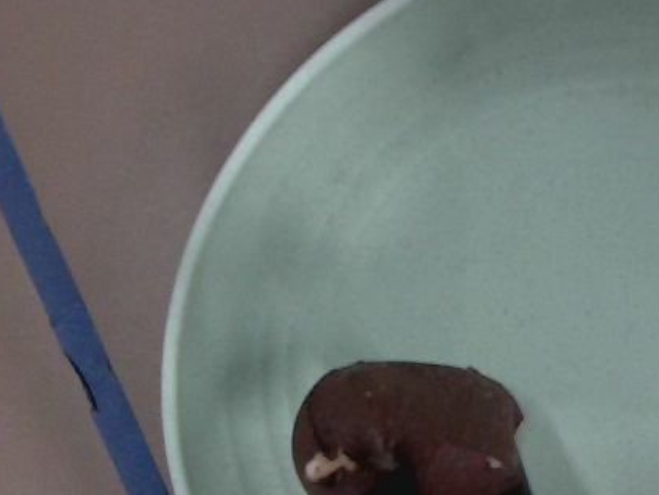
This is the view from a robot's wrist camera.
Q1. Roughly how far is the spot at (607, 237) from the spot at (19, 78) in the actual scene? Reply in plain English.
A1. The distance from the spot at (607, 237) to the spot at (19, 78) is 5.5 inches.

Q2. Camera distance of the spot at (19, 78)? Reply in plain English.
A2. The estimated depth of the spot at (19, 78) from the camera is 7.0 inches.

Q3. Where along the depth axis is the spot at (607, 237), counting from the camera? Reply in plain English.
A3. The spot at (607, 237) has a depth from the camera of 6.4 inches.

